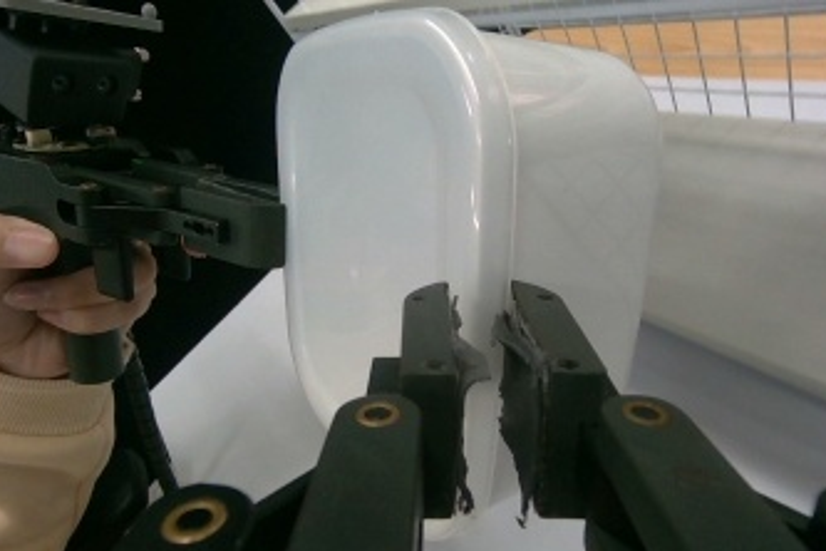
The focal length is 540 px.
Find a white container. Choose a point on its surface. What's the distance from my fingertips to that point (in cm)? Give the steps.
Where the fingertips would meet: at (475, 328), depth ~ 11.2 cm
White container: at (467, 140), depth ~ 10.3 cm
Ahead = object depth - fingertip depth = 10.3 - 11.2 = -0.9 cm
Right of the fingertips ~ -0.2 cm
Down from the fingertips ~ -3.7 cm
Distance = sqrt(ahead**2 + right**2 + down**2) = sqrt((-0.9)**2 + (-0.2)**2 + (-3.7)**2) = 3.8 cm
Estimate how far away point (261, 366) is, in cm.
47.5
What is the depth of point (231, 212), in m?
0.19
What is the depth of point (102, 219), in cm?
18.5
